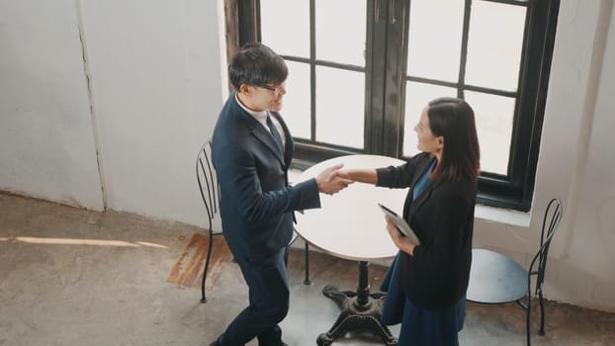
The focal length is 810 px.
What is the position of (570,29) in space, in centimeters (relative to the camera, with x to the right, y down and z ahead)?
(122, -67, 378)

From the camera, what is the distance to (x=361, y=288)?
4.38 metres

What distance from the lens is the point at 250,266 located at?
3.75 m

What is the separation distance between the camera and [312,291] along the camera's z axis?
4727mm

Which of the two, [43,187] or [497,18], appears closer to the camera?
[497,18]

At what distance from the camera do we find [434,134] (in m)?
3.21

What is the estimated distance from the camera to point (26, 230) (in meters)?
5.30

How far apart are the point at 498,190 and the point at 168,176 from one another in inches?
80.6

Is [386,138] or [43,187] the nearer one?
[386,138]

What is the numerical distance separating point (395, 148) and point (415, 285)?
1.31 metres

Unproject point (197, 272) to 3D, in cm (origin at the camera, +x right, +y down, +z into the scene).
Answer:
(-67, 60, 491)

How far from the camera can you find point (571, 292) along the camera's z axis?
4.51m

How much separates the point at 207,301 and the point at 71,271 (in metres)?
0.90

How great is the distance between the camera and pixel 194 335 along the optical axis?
4.44 metres

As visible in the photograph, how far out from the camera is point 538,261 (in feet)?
14.9

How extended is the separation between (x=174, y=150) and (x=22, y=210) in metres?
1.26

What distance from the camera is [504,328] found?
14.6ft

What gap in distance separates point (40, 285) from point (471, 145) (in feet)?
9.41

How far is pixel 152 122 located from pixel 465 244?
7.73 ft

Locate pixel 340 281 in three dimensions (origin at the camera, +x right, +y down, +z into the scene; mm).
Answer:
(195, 638, 4789)
